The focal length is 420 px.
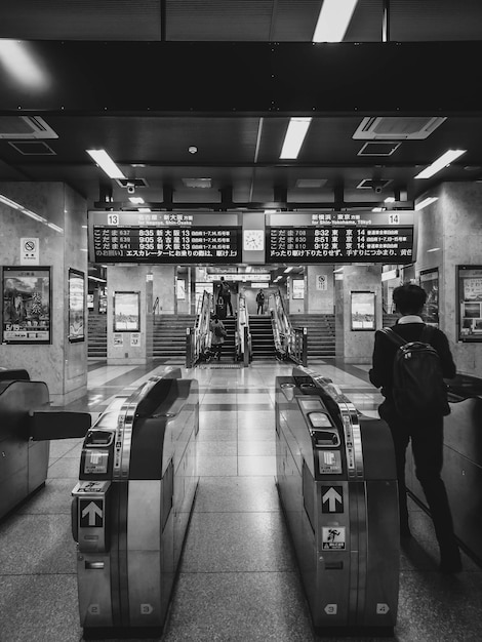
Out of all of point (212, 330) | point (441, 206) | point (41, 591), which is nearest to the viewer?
point (41, 591)

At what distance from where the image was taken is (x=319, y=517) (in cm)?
197

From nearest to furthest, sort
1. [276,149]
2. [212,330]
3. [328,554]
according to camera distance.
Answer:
[328,554]
[276,149]
[212,330]

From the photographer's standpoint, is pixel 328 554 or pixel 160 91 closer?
pixel 328 554

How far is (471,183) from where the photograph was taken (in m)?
6.89

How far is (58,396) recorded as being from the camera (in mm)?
7008

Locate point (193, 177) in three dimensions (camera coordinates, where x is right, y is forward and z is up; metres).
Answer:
(-0.80, 6.98, 2.39)

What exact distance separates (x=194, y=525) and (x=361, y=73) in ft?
10.7

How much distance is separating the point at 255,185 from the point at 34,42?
530 cm

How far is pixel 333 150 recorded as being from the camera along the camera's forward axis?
228 inches

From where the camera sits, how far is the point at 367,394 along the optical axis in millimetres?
7906

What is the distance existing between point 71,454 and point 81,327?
356 cm

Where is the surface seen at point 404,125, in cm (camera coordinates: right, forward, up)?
(184, 468, 219)

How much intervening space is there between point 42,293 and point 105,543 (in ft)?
19.6

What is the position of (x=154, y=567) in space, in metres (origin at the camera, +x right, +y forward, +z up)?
(-0.41, 1.98, -1.17)

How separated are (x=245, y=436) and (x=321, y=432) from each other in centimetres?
342

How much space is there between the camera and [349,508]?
1977 mm

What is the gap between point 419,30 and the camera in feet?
12.7

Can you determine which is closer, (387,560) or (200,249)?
(387,560)

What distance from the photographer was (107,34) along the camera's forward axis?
396 cm

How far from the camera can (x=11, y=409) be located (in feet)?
11.1

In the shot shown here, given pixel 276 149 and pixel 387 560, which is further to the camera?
pixel 276 149

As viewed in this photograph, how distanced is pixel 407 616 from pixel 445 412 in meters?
1.09
